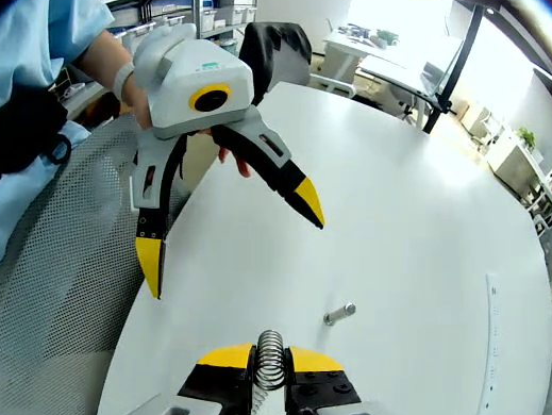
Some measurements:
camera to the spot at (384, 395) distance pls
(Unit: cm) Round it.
Close to 18cm.

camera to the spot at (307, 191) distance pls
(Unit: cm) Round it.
Close to 20cm.

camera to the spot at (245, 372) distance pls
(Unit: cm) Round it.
Close to 7cm.

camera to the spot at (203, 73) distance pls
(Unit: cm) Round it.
Close to 11cm.

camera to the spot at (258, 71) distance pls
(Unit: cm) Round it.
Close to 87cm.

